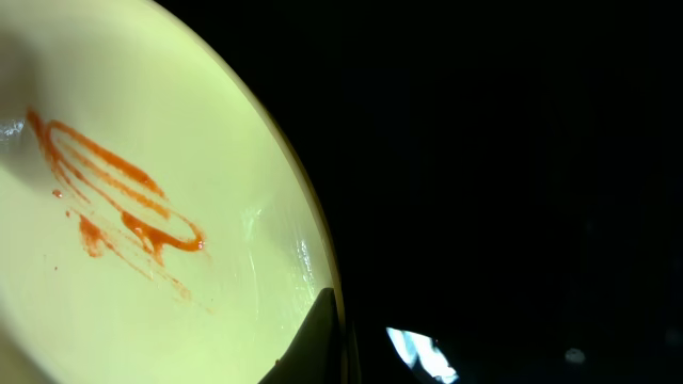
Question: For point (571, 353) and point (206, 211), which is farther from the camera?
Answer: point (206, 211)

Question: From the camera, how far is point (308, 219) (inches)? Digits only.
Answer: 3.8

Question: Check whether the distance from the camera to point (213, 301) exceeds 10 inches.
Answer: No

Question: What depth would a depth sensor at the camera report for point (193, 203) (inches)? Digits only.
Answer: 4.2

